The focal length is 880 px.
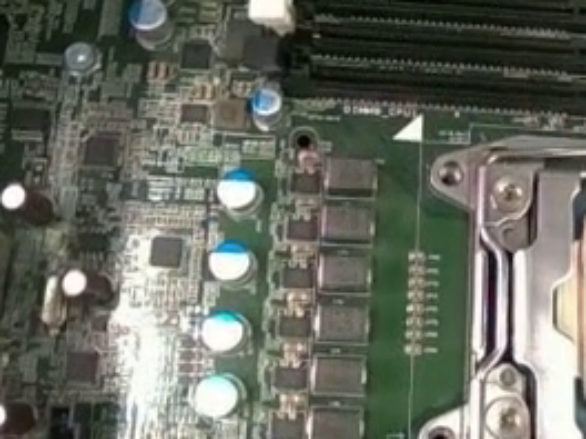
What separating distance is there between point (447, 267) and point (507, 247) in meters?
0.013

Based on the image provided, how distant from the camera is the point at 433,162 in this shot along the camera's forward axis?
190mm

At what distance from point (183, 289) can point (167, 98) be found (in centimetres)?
4.2

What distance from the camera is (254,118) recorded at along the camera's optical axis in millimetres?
196

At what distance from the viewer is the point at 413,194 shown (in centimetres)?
19.1

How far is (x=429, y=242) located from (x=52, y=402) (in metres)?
0.082

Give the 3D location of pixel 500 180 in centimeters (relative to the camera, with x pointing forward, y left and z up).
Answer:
(18.4, -4.4, 0.8)

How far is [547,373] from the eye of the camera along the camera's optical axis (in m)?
0.175

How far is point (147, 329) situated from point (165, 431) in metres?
0.021

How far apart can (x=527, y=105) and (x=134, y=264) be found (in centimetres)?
9.1

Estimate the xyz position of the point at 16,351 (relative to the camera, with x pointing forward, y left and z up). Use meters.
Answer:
(0.190, 0.054, -0.026)

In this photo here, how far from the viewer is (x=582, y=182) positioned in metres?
0.185

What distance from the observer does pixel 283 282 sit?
0.618 ft

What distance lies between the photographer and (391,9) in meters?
0.195

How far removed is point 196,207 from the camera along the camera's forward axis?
0.193 m

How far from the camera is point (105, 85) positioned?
0.657 ft

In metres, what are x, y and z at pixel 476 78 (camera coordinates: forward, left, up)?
(0.191, -0.041, 0.031)

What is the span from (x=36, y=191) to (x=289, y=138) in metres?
0.053
